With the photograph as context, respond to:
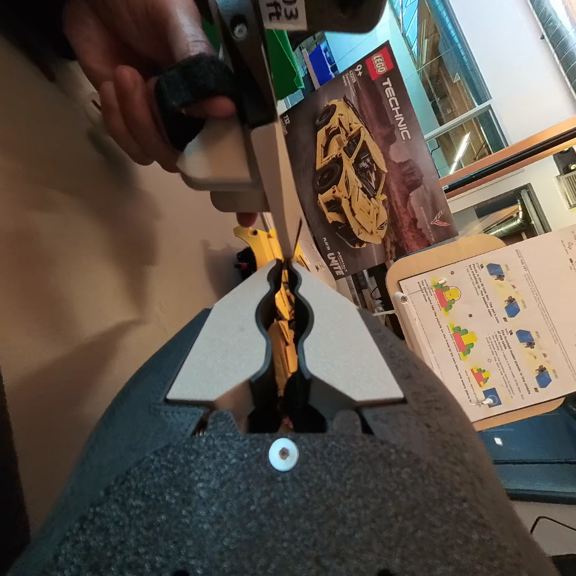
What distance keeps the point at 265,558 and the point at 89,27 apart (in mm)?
244

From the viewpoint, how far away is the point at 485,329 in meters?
0.45

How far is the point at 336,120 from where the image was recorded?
1.611 feet

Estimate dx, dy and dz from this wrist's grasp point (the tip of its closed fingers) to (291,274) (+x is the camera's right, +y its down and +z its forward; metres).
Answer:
(0.003, 0.008, -0.029)

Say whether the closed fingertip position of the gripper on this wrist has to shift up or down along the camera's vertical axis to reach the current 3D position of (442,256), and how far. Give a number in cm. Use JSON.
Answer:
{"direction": "up", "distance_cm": 4.7}

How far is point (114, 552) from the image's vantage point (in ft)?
0.12

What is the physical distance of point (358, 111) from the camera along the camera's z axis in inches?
18.73

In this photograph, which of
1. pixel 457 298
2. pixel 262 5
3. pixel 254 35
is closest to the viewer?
pixel 254 35

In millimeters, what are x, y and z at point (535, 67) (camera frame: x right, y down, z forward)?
(2863, -2551, 2794)

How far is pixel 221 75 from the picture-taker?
4.45 inches

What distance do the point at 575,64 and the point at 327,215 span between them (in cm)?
342.7

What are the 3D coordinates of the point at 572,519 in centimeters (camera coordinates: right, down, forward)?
(342.9, 279.6, 291.5)

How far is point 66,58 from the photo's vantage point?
0.559ft

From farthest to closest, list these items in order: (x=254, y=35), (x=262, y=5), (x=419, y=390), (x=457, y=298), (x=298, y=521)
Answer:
(x=457, y=298) → (x=262, y=5) → (x=254, y=35) → (x=419, y=390) → (x=298, y=521)

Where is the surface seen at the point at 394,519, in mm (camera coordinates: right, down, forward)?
(18, 40, 41)

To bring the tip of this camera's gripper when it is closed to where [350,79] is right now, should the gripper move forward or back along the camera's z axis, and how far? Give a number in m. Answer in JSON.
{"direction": "forward", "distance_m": 0.318}

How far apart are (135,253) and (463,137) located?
4961 mm

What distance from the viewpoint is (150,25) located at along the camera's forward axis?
13.0 cm

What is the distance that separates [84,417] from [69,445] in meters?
0.01

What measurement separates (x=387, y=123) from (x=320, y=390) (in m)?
0.56

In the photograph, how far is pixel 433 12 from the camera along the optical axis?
3.35 metres

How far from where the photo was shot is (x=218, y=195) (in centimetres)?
17.4

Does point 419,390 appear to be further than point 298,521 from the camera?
Yes

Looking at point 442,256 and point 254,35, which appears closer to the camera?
point 254,35

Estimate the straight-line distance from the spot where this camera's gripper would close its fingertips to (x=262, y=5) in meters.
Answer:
0.17

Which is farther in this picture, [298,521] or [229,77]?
[229,77]

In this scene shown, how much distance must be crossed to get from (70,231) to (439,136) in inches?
191.34
